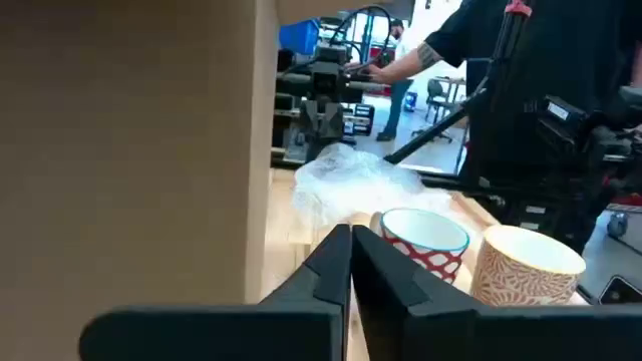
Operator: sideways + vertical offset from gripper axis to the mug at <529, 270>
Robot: The gripper should go 6.2 inches to the right and 4.0 inches down.
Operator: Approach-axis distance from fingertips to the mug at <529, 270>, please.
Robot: Approx. 5.0 inches.
